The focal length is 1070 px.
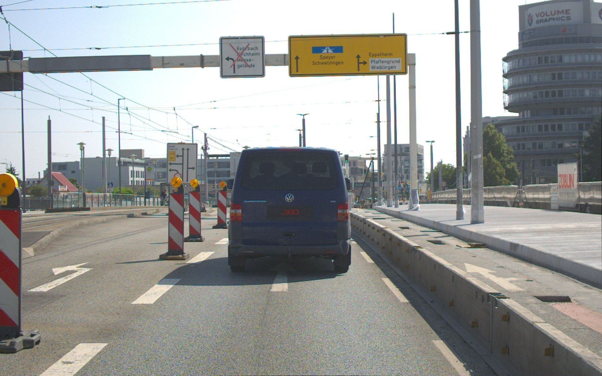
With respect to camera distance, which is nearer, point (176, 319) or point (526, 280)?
point (176, 319)

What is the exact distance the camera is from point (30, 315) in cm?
1127

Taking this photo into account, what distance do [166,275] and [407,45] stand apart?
1498 inches

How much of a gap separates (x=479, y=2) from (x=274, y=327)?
22655 millimetres

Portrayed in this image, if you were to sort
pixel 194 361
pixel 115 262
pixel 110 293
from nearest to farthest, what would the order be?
pixel 194 361 < pixel 110 293 < pixel 115 262

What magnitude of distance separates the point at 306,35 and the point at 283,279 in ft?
126

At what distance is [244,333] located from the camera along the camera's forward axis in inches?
402

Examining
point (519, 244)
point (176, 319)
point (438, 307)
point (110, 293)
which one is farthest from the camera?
point (519, 244)

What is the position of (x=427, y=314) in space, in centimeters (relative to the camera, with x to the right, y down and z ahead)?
(139, 140, 1157)

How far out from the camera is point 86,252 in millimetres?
20892

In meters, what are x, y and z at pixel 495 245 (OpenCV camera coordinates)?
(4.51, 1.39, 24.59)

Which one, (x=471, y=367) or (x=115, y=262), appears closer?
(x=471, y=367)

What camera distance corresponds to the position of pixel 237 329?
10499 millimetres

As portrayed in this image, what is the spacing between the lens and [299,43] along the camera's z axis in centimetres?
5265

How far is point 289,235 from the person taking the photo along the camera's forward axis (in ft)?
50.5

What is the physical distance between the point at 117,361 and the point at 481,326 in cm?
316

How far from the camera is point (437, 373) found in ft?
27.1

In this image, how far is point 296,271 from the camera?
1684cm

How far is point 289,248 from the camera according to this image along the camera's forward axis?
15.4 metres

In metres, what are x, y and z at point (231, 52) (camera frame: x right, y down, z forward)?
(-3.30, -6.42, 52.76)

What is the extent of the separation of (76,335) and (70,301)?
2.71 metres

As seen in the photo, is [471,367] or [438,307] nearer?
[471,367]

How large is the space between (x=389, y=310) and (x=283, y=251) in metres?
3.58
